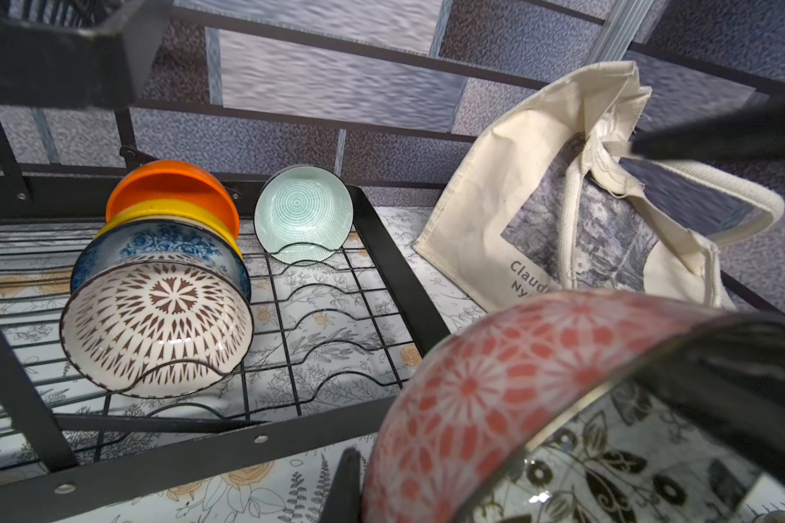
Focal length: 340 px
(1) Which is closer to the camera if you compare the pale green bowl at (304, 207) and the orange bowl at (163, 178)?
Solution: the orange bowl
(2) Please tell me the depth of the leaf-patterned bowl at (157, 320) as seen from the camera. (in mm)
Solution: 267 mm
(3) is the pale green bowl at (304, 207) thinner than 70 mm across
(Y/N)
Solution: N
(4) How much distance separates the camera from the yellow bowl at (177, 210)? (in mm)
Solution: 247 mm
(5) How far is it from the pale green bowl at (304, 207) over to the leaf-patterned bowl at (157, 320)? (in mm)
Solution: 182 mm
